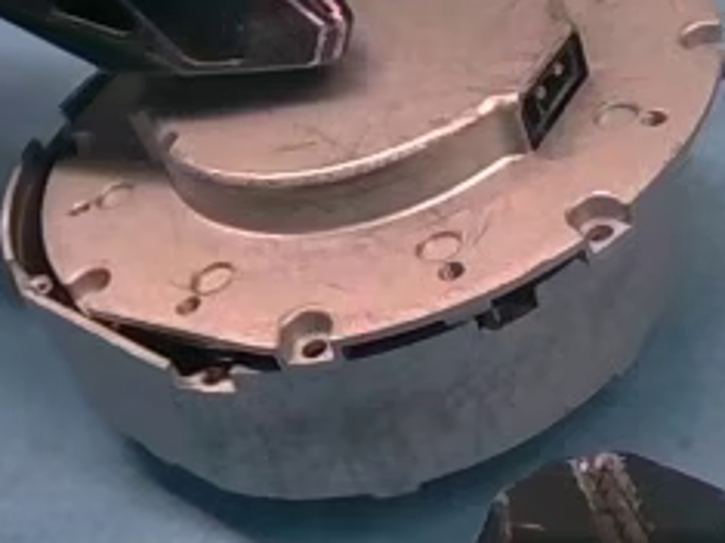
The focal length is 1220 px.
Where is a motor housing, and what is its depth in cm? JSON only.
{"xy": [405, 405], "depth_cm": 14.3}
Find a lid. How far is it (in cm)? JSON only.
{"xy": [371, 128], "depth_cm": 14.6}
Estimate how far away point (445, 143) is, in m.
0.144
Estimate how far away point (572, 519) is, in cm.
8.4
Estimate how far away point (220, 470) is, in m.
0.154
